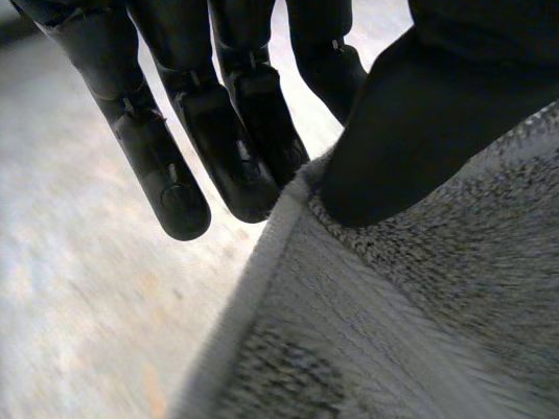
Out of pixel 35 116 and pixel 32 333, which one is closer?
pixel 32 333

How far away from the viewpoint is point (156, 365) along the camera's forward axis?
1.891ft

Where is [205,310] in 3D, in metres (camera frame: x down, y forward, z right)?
(0.152, 0.615, -0.111)

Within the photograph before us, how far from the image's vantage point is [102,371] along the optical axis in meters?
0.586

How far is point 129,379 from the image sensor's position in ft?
1.873

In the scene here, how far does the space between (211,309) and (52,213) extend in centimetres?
40.6

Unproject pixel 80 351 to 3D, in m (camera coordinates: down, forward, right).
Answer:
(0.211, 0.612, -0.294)

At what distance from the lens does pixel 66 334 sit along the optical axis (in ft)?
2.080

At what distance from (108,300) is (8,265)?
0.228 metres

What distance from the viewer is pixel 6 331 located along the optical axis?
659 millimetres

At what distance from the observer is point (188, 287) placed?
0.644 meters

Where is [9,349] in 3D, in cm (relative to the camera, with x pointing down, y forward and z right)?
(21.6, 63.8, -41.4)

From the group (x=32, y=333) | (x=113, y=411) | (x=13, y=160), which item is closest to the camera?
(x=113, y=411)

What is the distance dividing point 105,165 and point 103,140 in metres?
0.078

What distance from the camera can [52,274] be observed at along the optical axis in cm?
71.2

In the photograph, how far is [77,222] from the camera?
30.50 inches

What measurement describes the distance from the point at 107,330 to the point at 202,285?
0.156 m

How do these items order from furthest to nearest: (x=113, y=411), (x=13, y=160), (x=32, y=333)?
(x=13, y=160) > (x=32, y=333) > (x=113, y=411)

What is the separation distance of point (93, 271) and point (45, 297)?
0.278ft

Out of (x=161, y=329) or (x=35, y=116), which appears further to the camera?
(x=35, y=116)

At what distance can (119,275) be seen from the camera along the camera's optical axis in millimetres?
683

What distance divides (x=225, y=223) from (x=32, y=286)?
340 mm

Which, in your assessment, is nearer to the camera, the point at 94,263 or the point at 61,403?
the point at 61,403
